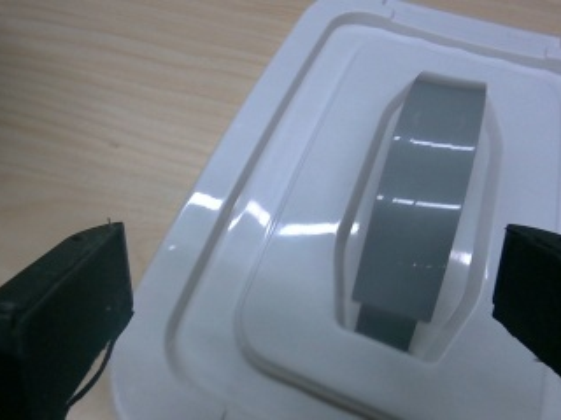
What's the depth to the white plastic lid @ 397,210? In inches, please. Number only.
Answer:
4.6
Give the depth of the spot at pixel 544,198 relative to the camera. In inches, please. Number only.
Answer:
6.4
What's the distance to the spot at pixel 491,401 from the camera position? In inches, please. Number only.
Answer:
5.0
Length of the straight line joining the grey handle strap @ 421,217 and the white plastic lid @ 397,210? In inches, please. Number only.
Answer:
0.3
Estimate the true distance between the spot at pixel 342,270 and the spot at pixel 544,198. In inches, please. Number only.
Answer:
3.7
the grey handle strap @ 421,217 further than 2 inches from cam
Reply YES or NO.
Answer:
YES.
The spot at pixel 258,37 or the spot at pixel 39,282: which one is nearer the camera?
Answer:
spot at pixel 39,282
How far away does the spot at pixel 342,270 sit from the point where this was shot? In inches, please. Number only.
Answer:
5.8
